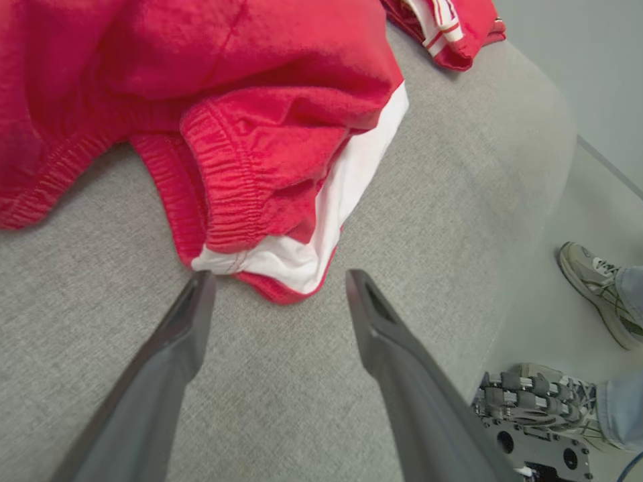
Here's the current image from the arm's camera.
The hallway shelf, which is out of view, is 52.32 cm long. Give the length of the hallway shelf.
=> The hallway shelf is 52.32 cm long.
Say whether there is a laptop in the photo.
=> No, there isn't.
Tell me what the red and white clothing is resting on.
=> The red and white clothing is on a grey surface.
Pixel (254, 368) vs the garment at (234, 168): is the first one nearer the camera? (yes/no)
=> No.
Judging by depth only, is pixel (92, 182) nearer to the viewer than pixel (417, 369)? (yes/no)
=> No.
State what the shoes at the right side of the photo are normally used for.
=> They are worn on the feet to protect them while walking.
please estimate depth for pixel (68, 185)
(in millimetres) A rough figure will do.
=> ~127 millimeters.
